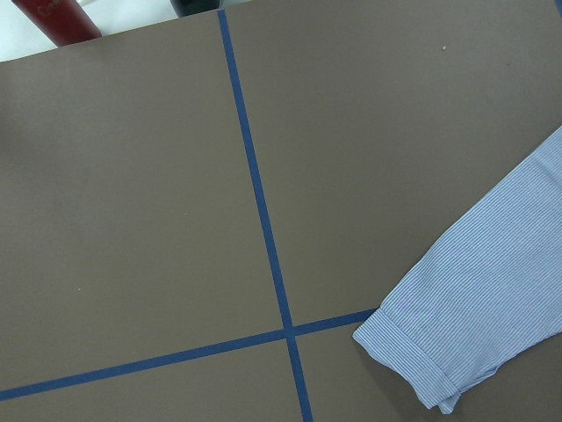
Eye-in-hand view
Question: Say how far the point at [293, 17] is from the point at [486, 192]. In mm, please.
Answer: 310 millimeters

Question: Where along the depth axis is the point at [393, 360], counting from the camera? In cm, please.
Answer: 40.6 centimeters

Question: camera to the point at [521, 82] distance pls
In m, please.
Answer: 0.470 meters

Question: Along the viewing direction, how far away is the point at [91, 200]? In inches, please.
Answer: 18.7 inches

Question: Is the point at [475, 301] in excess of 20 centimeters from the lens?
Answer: yes

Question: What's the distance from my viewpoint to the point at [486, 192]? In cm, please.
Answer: 44.9 centimeters

